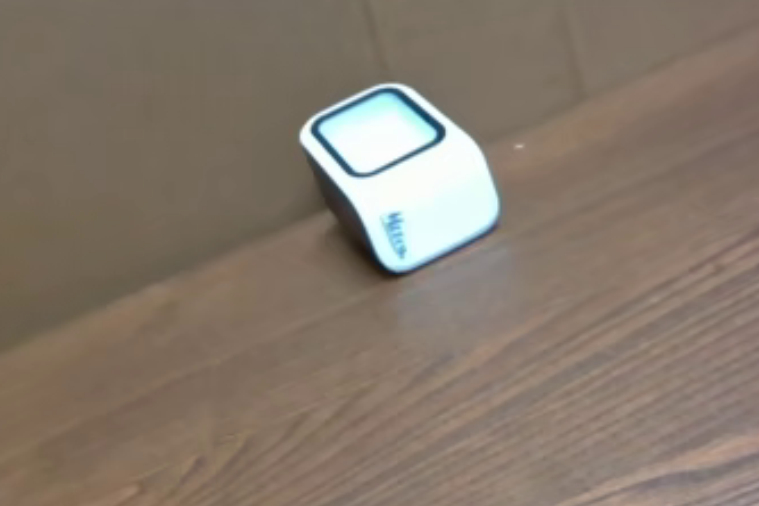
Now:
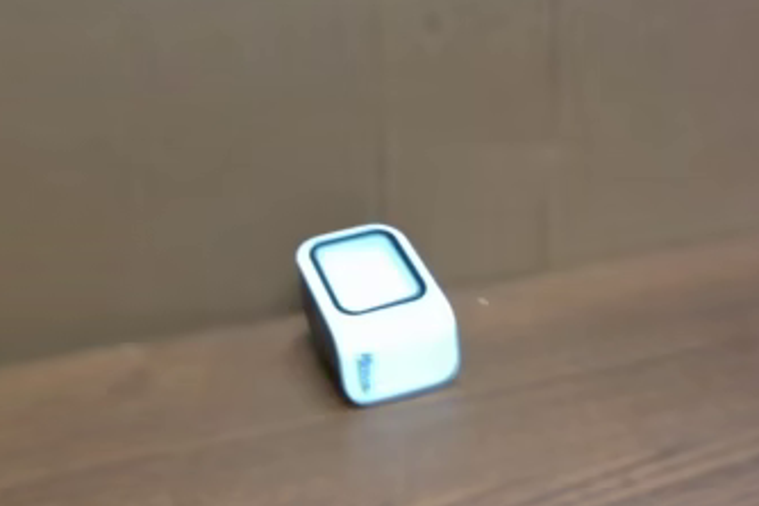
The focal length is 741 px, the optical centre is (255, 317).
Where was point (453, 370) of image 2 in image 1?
[496, 214]
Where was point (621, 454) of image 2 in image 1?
[705, 244]
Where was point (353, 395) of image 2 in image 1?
[390, 265]
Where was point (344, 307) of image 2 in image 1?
[357, 171]
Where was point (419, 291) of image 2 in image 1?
[437, 135]
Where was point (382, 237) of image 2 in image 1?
[388, 94]
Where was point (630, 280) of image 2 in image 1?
[681, 82]
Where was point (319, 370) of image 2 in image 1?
[352, 253]
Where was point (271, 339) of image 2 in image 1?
[299, 239]
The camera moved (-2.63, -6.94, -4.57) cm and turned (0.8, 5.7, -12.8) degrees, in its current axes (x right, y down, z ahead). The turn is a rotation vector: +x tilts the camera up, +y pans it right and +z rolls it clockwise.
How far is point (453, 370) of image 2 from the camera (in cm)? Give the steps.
Same point in image 1: (496, 214)
Lens distortion: small
Corrected for the turn = (496, 214) rotated by (-0.8, -5.7, 12.8) degrees = (432, 273)
Shift in y = 273 - 370 = -97 px
Pixels from centre = 273 - 317 = -44 px
Depth = (focal length * move down - pixels from centre * move ahead) / shift = (741 * (-6.94) - (-44) * (-4.57)) / (-97) = (-5142.54 - 201.08) / (-97) = -5343.62 / (-97) = 55.1 cm
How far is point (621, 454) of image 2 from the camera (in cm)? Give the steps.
Same point in image 1: (705, 244)
Lens distortion: small
Corrected for the turn = (705, 244) rotated by (-0.8, -5.7, 12.8) degrees = (613, 346)
Shift in y = 346 - 454 = -108 px
Pixels from centre = 346 - 317 = 29 px
Depth = (focal length * move down - pixels from centre * move ahead) / shift = (741 * (-6.94) - 29 * (-4.57)) / (-108) = (-5142.54 - (-132.53)) / (-108) = -5010.01 / (-108) = 46.4 cm
